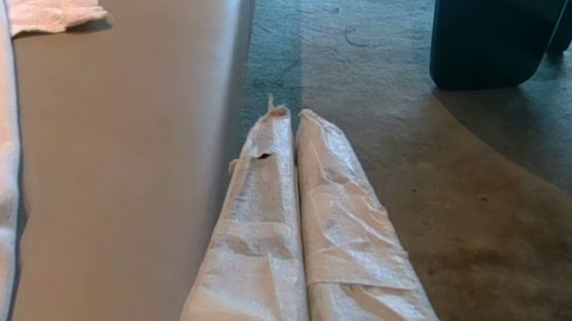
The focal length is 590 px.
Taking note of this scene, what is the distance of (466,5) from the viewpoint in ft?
3.89

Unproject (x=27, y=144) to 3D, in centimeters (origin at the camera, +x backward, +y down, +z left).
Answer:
(-45.1, -1.3, 20.7)

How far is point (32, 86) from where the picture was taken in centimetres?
50.4

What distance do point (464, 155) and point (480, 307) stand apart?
35.5 centimetres

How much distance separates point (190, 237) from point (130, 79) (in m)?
0.19

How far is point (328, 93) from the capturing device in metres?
1.30

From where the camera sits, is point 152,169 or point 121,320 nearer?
point 121,320

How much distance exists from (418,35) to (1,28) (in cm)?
116.2

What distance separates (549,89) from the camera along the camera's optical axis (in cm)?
136.4

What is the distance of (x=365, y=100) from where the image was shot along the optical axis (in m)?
1.29

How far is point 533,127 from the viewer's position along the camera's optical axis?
4.123 feet

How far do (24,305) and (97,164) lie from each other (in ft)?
0.44

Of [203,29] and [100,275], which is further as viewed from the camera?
[203,29]

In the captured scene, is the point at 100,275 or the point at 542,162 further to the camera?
the point at 542,162

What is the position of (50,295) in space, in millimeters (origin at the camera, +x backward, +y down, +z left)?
(-357, 85, 149)

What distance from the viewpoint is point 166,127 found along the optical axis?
0.49 meters

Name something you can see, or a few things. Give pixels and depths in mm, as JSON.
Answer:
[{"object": "sofa", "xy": [127, 125], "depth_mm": 486}]

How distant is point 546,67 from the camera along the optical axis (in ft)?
4.70
